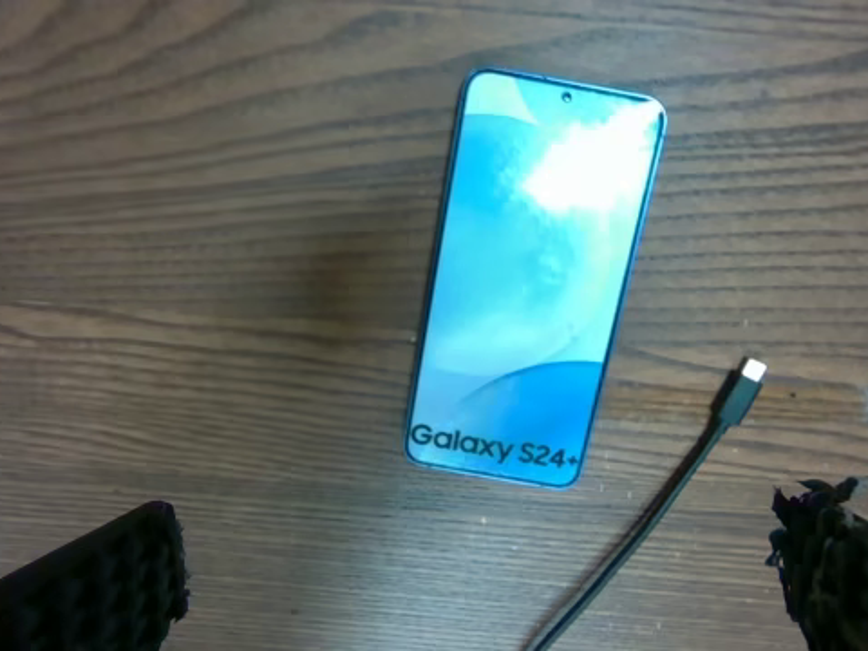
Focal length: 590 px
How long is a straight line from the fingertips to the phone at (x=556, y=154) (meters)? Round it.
0.16
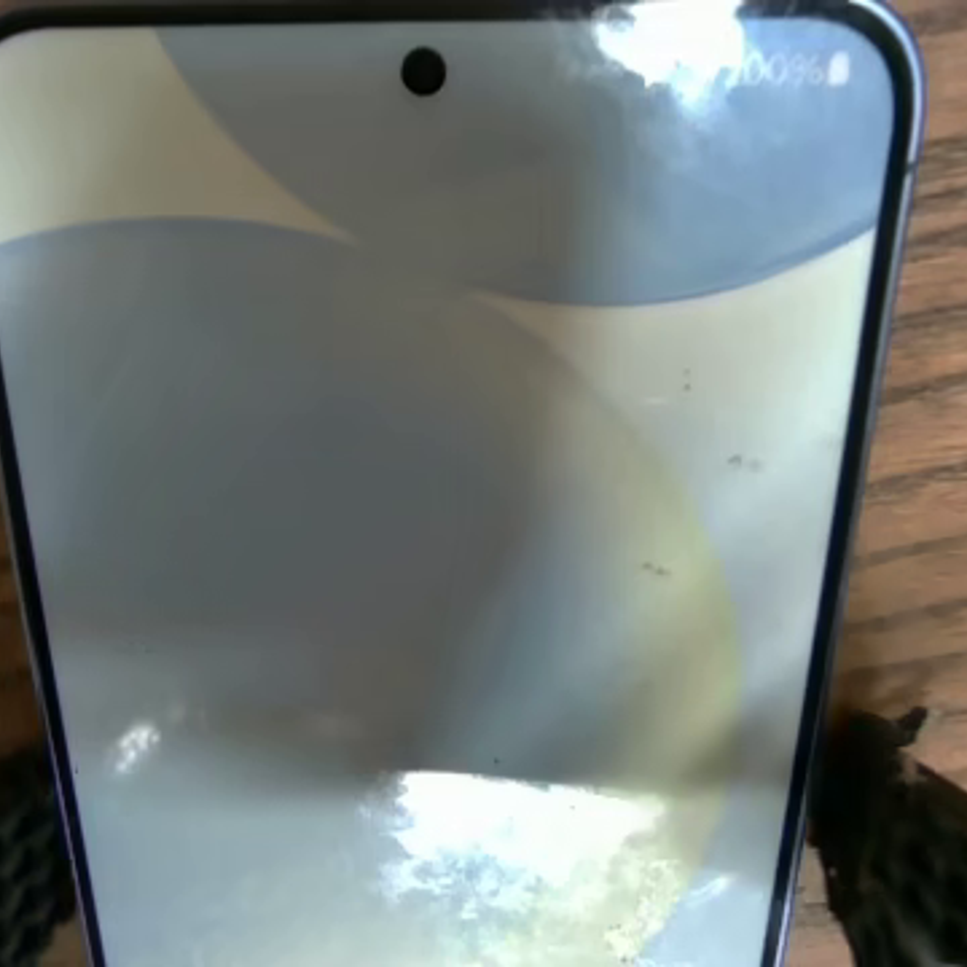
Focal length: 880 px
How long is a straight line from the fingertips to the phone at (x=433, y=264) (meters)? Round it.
0.06
